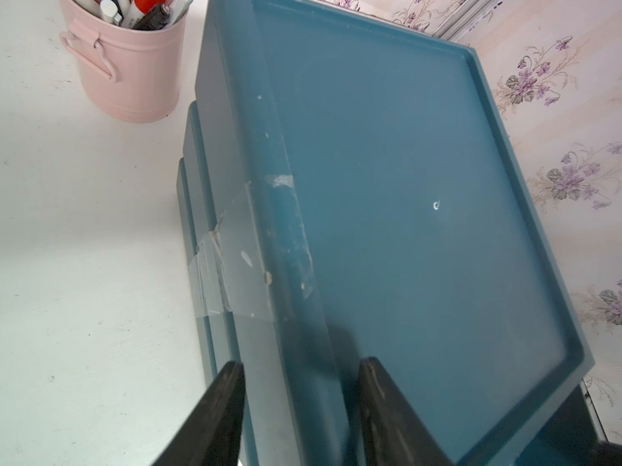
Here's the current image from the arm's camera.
Is the pink cup @ (129, 61) leftwards compared to the claw? (yes/no)
Answer:
yes
How far is the pink cup @ (129, 61) displaced vertically from the end effector's aim, in the end effector frame in mm? Positive means down.
Answer:
-90
